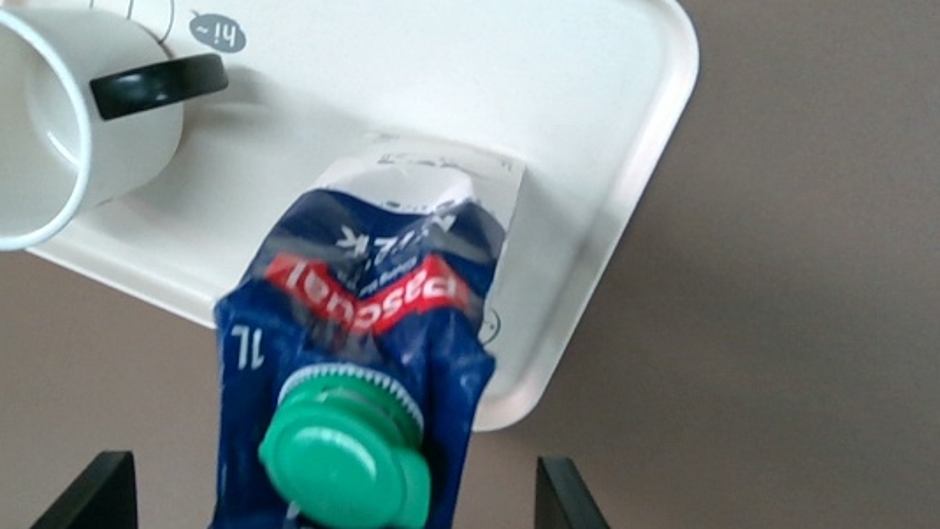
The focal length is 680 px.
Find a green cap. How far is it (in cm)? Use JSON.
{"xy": [338, 452], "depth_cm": 13.0}
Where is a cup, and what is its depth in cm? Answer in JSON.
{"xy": [14, 118], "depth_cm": 32.1}
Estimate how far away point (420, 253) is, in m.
0.165
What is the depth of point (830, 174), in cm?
28.2
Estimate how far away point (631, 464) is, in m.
0.339
